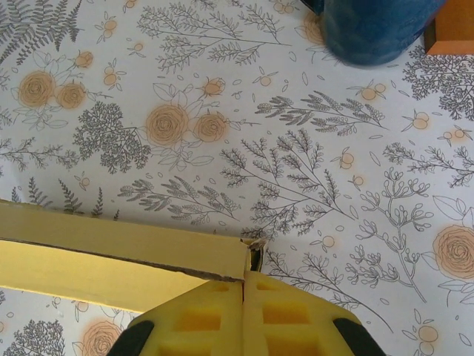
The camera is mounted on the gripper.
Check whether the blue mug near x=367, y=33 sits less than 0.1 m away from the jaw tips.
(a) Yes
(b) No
b

